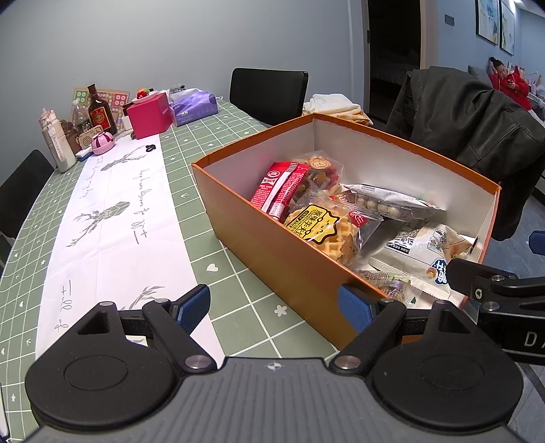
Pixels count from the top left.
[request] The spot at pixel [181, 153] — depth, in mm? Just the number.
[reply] 590
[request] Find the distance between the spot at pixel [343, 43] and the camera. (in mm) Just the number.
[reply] 1104
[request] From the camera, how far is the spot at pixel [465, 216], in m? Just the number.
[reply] 0.255
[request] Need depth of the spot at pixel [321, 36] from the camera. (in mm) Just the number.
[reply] 1038
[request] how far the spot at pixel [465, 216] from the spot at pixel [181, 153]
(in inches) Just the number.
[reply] 23.9
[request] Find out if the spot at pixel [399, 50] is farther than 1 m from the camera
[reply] Yes.
